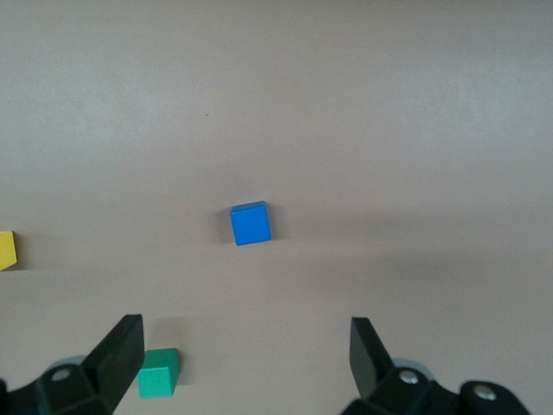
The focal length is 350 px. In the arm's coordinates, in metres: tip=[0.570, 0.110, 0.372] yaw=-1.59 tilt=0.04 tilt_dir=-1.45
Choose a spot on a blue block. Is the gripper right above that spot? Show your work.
Blue block: at (250, 223)
Spot straight below the gripper: (254, 214)
Error right in the image ≈ -0.006 m
Error up in the image ≈ -0.011 m
Image right, in the arm's axes = (cos(yaw), sin(yaw)) = (cos(-1.59), sin(-1.59)) = (-0.019, -1.000)
Image up, in the arm's axes = (-sin(yaw), cos(yaw)) = (1.000, -0.019)
Move = error right · image right + error up · image up = -0.006 · (-0.019, -1.000) + (-0.011) · (1.000, -0.019) = (-0.011, 0.006) m
Target = tip + move = (0.570, 0.110) + (-0.011, 0.006) = (0.559, 0.116) m
Length of the move = √((-0.011)² + 0.006²) = 0.013 m
Lined up (within 0.02 m)? 0.013 < 0.02, so yes
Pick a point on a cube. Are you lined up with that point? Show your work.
Cube: at (158, 373)
Spot straight below the gripper: (254, 214)
Error right in the image ≈ -0.145 m
Error up in the image ≈ -0.236 m
Image right, in the arm's axes = (cos(yaw), sin(yaw)) = (cos(-1.59), sin(-1.59)) = (-0.019, -1.000)
Image up, in the arm's axes = (-sin(yaw), cos(yaw)) = (1.000, -0.019)
Move = error right · image right + error up · image up = -0.145 · (-0.019, -1.000) + (-0.236) · (1.000, -0.019) = (-0.233, 0.149) m
Target = tip + move = (0.570, 0.110) + (-0.233, 0.149) = (0.337, 0.259) m
Length of the move = √((-0.233)² + 0.149²) = 0.277 m
Lined up (within 0.02 m)? 0.277 ≥ 0.02, so no
